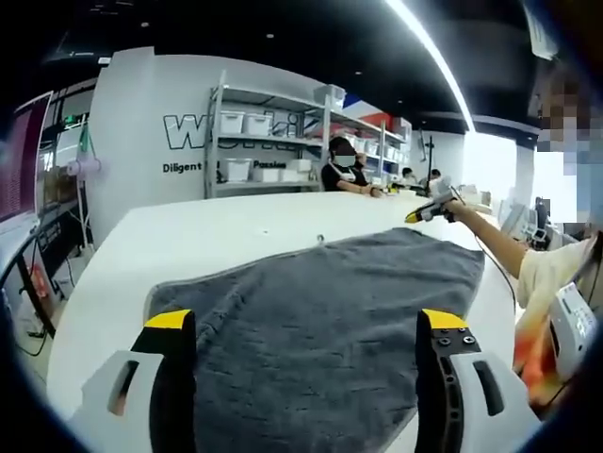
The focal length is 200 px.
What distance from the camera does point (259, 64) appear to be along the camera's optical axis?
2.26 metres

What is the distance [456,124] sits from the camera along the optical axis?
3953 millimetres

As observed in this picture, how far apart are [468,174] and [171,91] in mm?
6741

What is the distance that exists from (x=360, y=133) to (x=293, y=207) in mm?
3806

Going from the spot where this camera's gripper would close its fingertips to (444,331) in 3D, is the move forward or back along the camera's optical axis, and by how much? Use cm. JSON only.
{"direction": "back", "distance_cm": 5.0}

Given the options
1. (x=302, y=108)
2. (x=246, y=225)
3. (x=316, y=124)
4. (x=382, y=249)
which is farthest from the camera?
(x=316, y=124)

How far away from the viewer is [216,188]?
1.97 metres

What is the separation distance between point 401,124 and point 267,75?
12.173ft

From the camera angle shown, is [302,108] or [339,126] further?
[339,126]

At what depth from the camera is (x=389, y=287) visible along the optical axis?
280mm

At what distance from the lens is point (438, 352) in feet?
0.20

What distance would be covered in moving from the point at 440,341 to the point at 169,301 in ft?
0.94

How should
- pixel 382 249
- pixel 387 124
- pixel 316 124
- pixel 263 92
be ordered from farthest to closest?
pixel 387 124, pixel 316 124, pixel 263 92, pixel 382 249

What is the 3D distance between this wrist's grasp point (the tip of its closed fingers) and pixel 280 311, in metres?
0.11

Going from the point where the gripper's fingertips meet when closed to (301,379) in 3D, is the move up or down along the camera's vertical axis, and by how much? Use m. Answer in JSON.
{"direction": "down", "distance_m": 0.084}

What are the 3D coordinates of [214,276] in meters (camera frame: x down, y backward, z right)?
(0.078, -0.289, -0.144)

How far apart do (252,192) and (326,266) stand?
2.61 metres

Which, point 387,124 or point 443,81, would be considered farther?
point 387,124

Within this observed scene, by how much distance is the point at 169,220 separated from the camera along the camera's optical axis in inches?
22.58

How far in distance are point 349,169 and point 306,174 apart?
95.6 centimetres

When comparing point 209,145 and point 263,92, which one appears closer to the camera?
point 263,92

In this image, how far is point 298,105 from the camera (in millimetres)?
2432

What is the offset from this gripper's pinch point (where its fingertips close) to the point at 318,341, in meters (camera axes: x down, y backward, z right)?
(0.066, -0.056, 0.017)

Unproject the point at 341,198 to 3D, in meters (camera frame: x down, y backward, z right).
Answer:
(-0.168, -1.183, 0.221)

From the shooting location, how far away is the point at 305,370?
14.7 centimetres

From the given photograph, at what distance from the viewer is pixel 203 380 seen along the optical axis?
0.12 m

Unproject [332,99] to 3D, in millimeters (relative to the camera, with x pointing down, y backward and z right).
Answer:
(-1903, -2553, 411)
